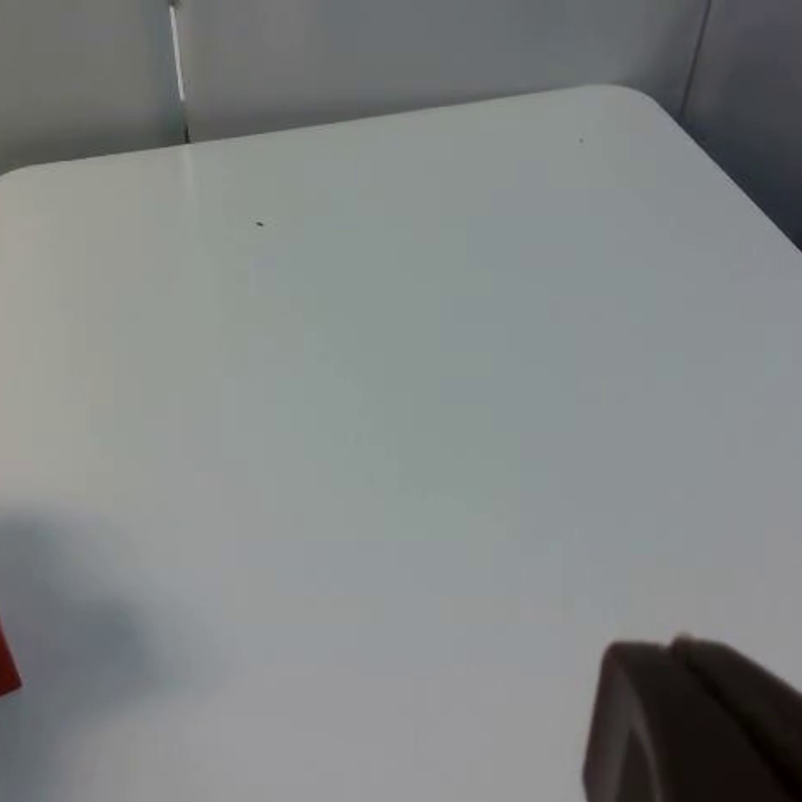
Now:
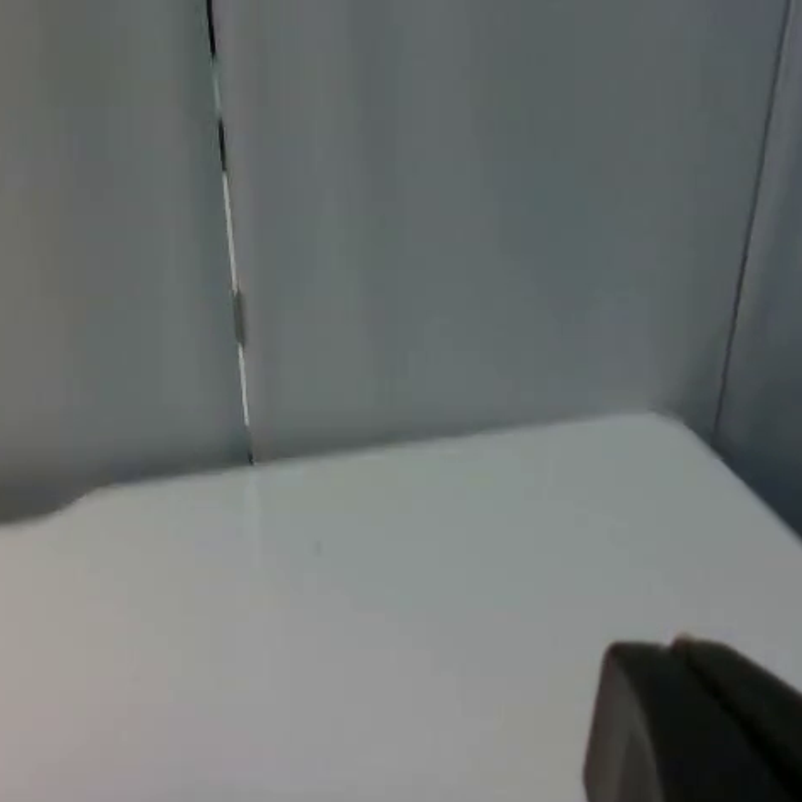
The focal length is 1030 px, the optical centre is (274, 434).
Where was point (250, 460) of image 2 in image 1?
[185, 136]
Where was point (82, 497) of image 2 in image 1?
[2, 177]
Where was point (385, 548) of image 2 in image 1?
[328, 232]
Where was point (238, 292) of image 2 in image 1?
out of view
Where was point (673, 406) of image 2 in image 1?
[640, 81]
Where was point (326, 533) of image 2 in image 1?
[266, 216]
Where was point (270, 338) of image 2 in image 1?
out of view
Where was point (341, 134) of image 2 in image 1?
out of view
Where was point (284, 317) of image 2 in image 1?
out of view
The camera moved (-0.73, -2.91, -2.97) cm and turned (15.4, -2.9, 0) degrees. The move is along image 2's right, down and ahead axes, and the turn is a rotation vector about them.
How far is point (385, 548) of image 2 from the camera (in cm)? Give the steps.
Same point in image 1: (328, 232)
Lens distortion: small
Without the rotation = (328, 232) rotated by (-15.4, 2.9, 0) degrees = (379, 511)
Disparity in y = 511 - 548 = -37 px
Pixels from centre = 511 - 434 = 77 px
Depth = (focal length * move down - pixels from centre * move ahead) / disparity = (1030 * (-2.91) - 77 * (-2.97)) / (-37) = (-2997.3 - (-228.69)) / (-37) = -2768.61 / (-37) = 74.8 cm
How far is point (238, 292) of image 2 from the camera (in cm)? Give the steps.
Same point in image 1: out of view, so can't triangulate
Estimated depth ≈ 79.4 cm
